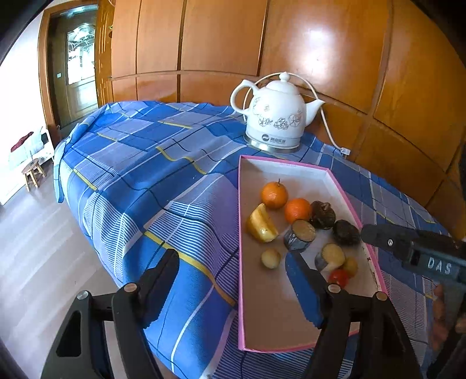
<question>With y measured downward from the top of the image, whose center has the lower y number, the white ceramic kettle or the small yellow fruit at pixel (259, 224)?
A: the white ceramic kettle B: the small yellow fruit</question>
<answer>A: the white ceramic kettle</answer>
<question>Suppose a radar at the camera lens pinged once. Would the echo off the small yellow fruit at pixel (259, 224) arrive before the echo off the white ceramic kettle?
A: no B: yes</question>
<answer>B: yes</answer>
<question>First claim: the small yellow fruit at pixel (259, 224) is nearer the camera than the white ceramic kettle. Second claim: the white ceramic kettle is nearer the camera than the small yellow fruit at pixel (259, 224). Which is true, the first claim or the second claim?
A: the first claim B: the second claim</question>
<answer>A: the first claim</answer>
